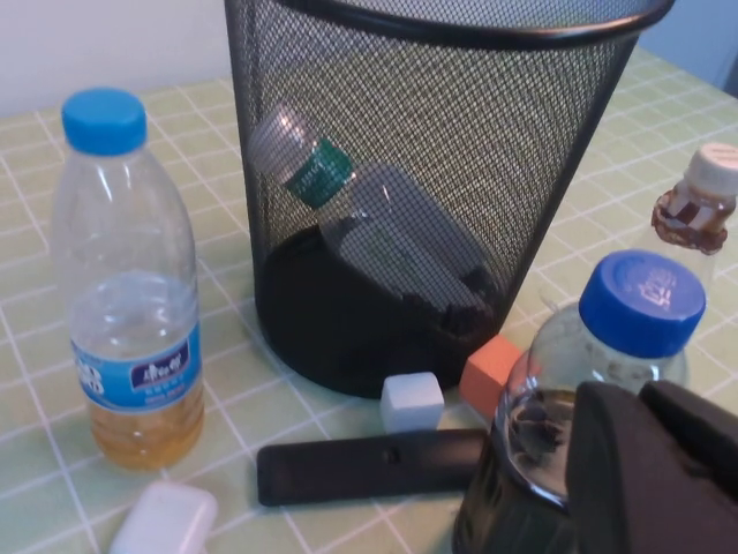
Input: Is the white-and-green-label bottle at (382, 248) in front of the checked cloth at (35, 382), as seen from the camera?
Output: yes
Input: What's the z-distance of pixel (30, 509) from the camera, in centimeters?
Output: ~37.9 centimeters
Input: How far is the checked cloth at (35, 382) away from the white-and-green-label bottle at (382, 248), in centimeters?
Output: ~24.0 centimeters
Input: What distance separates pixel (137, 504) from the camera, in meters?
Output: ~0.367 meters
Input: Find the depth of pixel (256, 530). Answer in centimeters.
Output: ~38.2 centimeters
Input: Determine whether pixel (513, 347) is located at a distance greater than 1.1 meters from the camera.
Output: no
